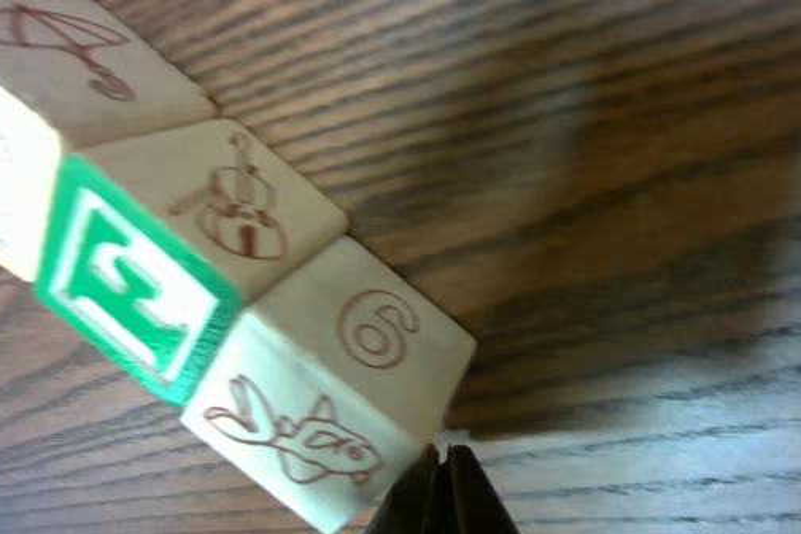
i need the depth for the pale block near (344, 339)
roughly 7.2 cm
Width across the pale block near (344, 339), please.
roughly 2.9 cm
